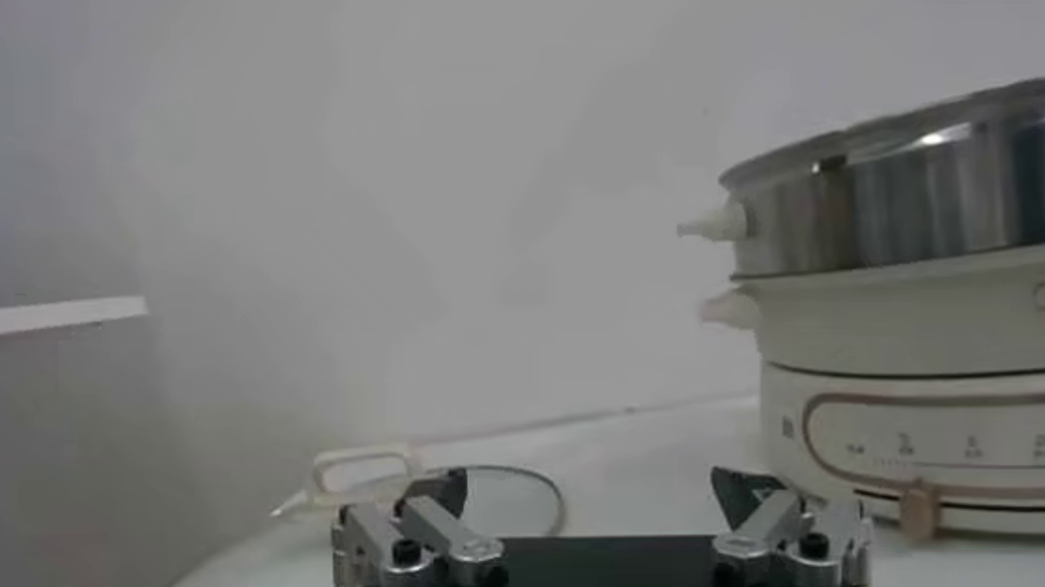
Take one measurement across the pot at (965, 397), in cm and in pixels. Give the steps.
Actual span ≈ 21.1 cm
Edges: (915, 108), (925, 538)
Span in the image = √((925 - 915)² + (538 - 108)²) = 430 px
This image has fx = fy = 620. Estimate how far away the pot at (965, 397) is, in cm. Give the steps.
Depth = focal length × actual span / span in the image = 620 × 21.1 / 430 = 30.4 cm
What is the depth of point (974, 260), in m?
0.284
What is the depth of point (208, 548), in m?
0.781
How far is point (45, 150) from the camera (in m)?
0.716
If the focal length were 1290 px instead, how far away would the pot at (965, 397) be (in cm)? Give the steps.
Depth = focal length × actual span / span in the image = 1290 × 21.1 / 430 = 63.3 cm
